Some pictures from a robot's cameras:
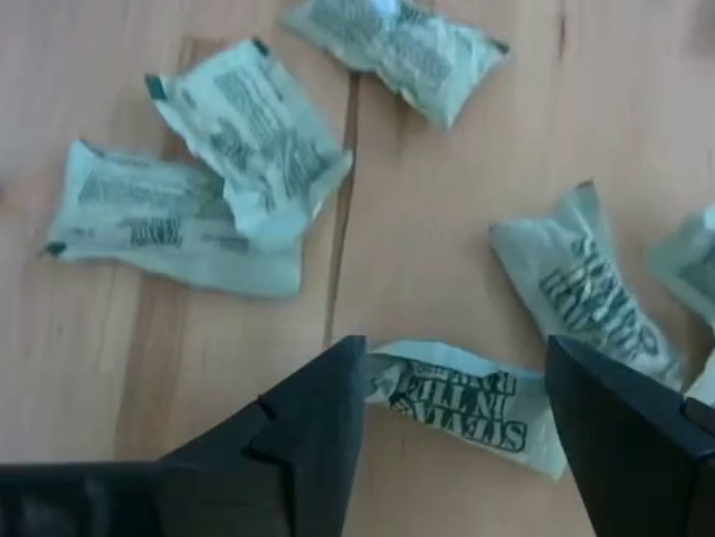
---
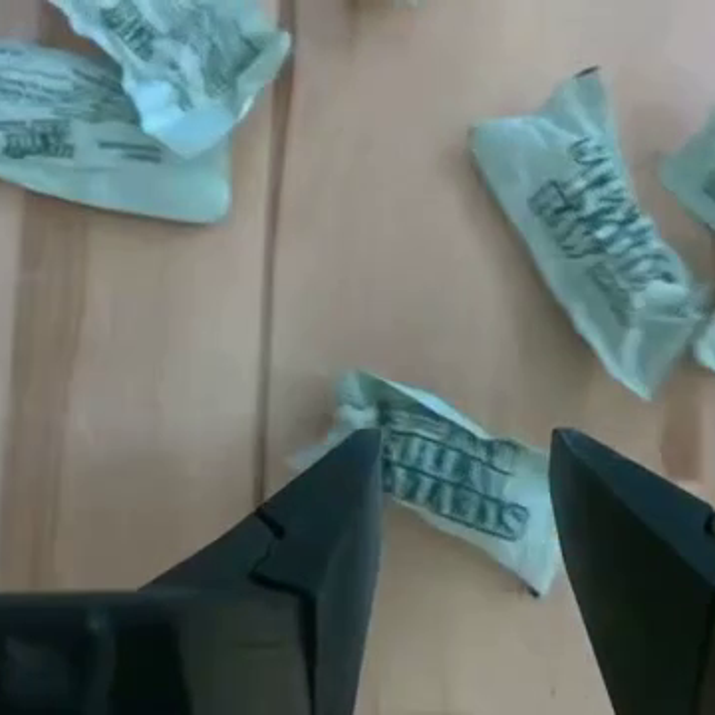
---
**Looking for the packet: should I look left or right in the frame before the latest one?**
left

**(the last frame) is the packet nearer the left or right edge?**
right

